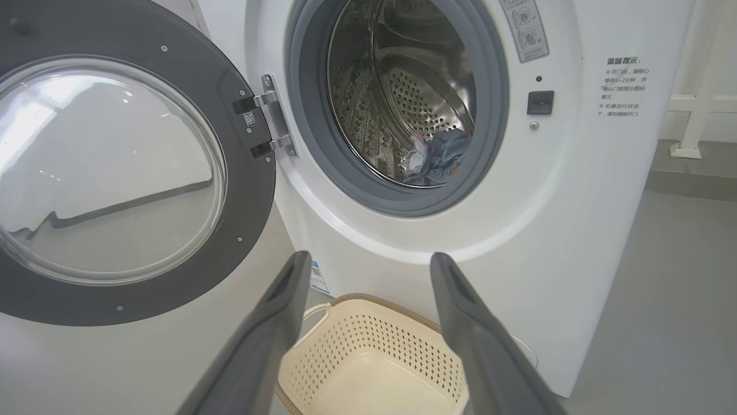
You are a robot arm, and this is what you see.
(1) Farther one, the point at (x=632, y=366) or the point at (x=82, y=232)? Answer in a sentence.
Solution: Checking the point at (x=632, y=366) against the point at (x=82, y=232), the farther from the camera turns out to be the point at (x=632, y=366).
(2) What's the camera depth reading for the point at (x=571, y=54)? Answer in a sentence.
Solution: From where the picture was taken, the point at (x=571, y=54) is about 10.5 inches away.
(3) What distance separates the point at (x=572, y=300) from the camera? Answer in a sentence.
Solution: The z-distance from the camera to the point at (x=572, y=300) is 14.1 inches.
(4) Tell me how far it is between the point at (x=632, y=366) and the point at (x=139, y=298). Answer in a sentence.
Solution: The estimated distance from the point at (x=139, y=298) to the point at (x=632, y=366) is 32.4 inches.
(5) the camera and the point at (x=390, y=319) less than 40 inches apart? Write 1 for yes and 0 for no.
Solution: 1
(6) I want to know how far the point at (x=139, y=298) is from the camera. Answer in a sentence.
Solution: From where the picture was taken, the point at (x=139, y=298) is about 17.5 inches away.
